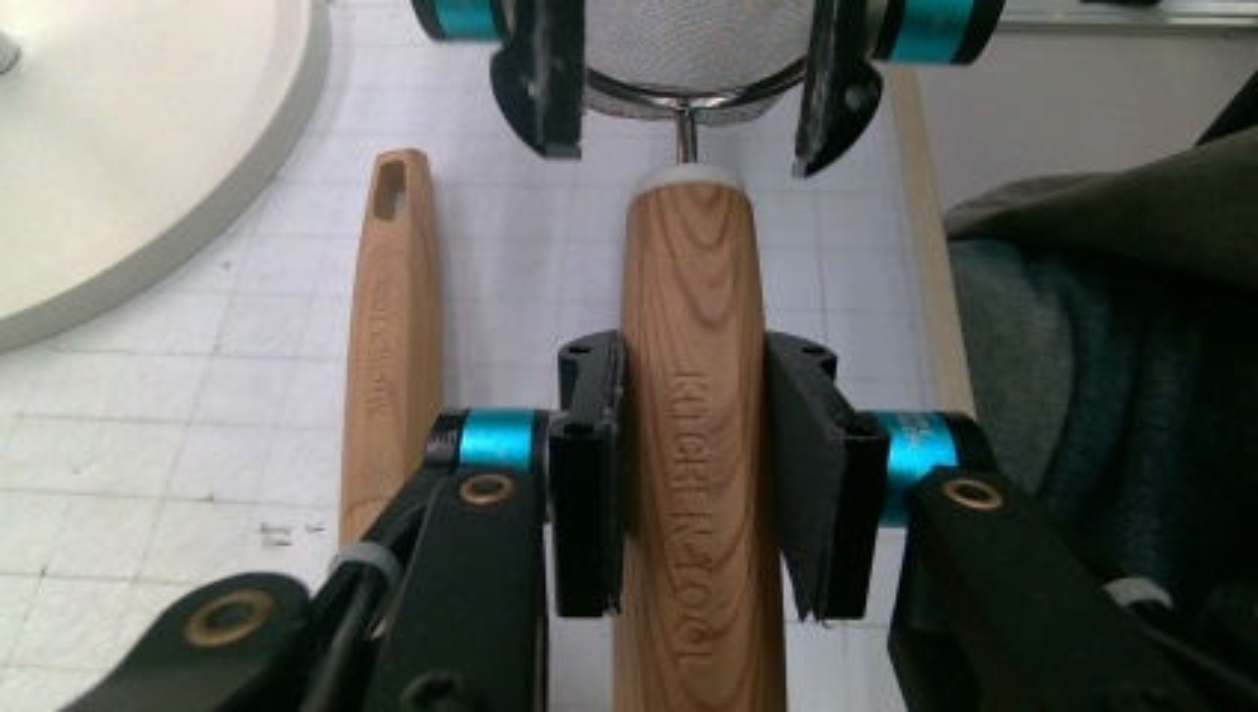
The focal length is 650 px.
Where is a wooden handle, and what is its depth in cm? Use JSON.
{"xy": [396, 321], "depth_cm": 15.8}
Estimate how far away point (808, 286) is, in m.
0.178
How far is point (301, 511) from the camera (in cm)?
15.9
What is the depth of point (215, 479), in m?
0.163
